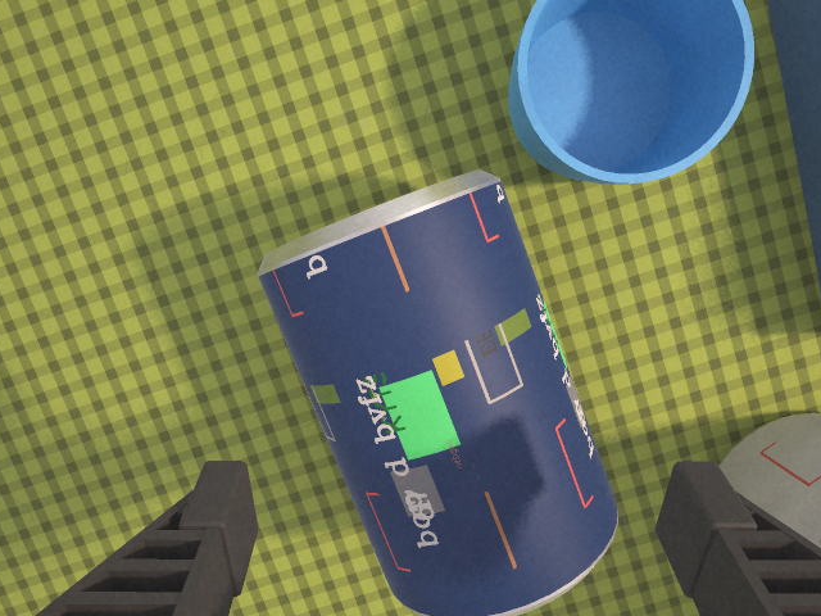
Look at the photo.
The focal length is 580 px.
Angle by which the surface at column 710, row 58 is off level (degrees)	85
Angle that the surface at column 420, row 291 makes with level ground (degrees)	9
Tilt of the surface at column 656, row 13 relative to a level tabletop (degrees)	83
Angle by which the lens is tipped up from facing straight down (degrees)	8
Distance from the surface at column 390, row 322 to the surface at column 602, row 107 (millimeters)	116
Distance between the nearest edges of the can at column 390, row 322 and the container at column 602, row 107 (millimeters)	15
